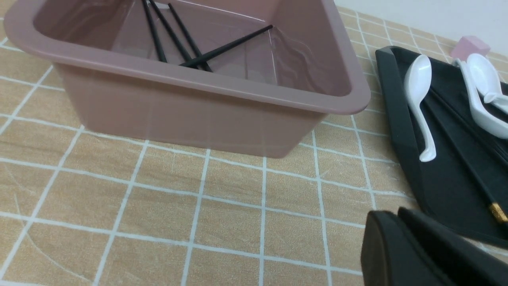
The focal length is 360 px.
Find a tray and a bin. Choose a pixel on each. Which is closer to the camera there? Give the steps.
Tray: at (397, 119), depth ≈ 34.3 cm
Bin: at (198, 84), depth ≈ 20.3 cm
Compare the depths: 20.3 < 34.3
Closer: bin
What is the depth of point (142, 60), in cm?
20.1
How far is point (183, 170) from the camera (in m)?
0.269
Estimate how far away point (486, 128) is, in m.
0.408
